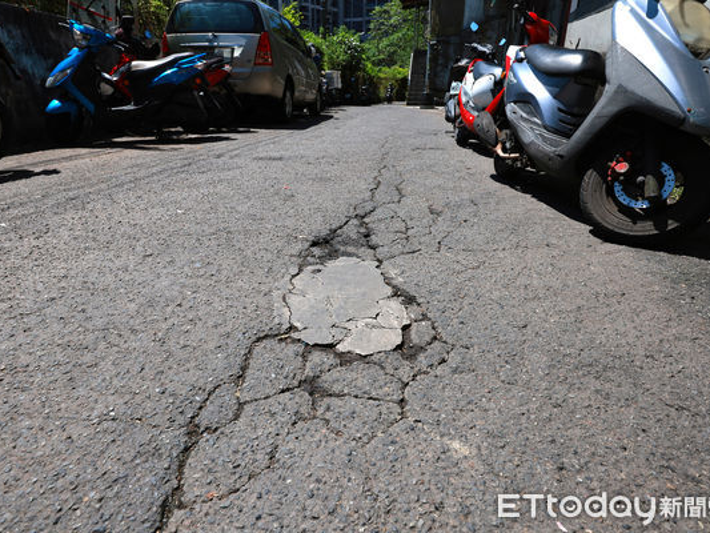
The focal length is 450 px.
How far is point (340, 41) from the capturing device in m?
29.2

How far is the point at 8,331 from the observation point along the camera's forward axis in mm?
1664

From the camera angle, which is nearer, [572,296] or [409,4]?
[572,296]

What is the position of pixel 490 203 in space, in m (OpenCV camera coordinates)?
(1.08, -0.50, 3.64)

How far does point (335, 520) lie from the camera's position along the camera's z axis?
1034mm

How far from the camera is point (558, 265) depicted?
2479mm

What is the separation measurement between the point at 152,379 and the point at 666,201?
2.88m

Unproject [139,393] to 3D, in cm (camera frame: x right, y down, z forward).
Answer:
(-67, 39, 138)

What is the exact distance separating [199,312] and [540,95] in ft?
10.2

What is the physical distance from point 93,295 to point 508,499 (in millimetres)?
1790

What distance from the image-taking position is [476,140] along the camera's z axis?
703cm

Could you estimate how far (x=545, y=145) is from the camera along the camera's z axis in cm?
341

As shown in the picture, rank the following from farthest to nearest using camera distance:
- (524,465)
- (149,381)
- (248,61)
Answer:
(248,61) → (149,381) → (524,465)

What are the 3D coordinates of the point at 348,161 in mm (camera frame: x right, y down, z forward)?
(-77, -1173, 5094)

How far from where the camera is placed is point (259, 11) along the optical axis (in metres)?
7.43

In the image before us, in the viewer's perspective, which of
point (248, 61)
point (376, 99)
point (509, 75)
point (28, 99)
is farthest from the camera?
point (376, 99)

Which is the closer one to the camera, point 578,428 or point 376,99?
point 578,428

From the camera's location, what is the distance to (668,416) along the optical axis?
1.41 metres

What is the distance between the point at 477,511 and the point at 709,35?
3.03 meters

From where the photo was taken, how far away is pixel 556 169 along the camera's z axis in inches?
130

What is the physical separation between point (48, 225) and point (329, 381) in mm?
2292

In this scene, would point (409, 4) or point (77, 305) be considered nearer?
point (77, 305)

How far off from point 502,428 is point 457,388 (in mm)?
200
